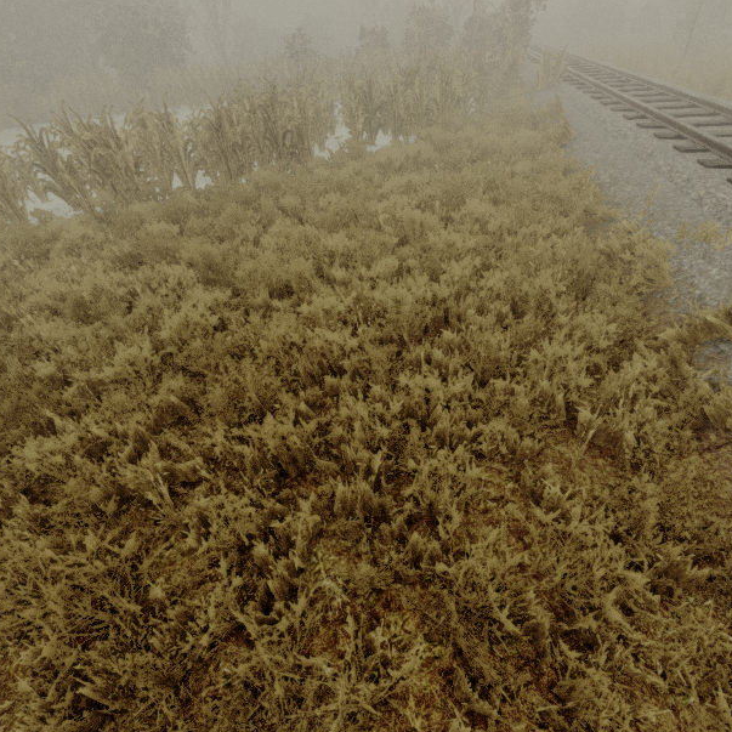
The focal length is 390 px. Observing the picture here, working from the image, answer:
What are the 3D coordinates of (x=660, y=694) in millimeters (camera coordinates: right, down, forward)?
(1673, 1867, 2119)

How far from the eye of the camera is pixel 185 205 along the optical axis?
24.7 feet

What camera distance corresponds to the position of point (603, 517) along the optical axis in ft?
8.44

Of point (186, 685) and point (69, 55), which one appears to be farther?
point (69, 55)

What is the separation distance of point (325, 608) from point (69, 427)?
117 inches

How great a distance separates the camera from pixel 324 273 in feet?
18.9

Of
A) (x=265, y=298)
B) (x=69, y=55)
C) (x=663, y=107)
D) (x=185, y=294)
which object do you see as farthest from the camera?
(x=69, y=55)

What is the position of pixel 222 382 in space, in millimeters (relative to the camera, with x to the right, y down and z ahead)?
(-1463, 179, 4008)

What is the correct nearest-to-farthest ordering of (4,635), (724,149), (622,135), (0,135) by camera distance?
1. (4,635)
2. (724,149)
3. (622,135)
4. (0,135)

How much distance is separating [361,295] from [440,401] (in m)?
1.92

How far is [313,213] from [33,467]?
18.7 feet

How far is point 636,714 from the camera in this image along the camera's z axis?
2.07 m

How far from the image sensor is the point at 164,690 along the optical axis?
2204 mm

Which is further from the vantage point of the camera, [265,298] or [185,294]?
[185,294]

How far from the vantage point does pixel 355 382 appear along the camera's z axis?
398cm

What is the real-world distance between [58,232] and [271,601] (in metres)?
7.37

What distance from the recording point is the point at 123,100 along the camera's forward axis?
2240 centimetres

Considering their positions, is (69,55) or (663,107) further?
(69,55)

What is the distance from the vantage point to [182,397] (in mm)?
4033

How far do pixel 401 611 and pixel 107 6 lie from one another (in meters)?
32.3

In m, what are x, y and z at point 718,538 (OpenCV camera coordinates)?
(2.29, 1.12, 2.45)

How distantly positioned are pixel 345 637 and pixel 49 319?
5.64 metres

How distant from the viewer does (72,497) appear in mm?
3009
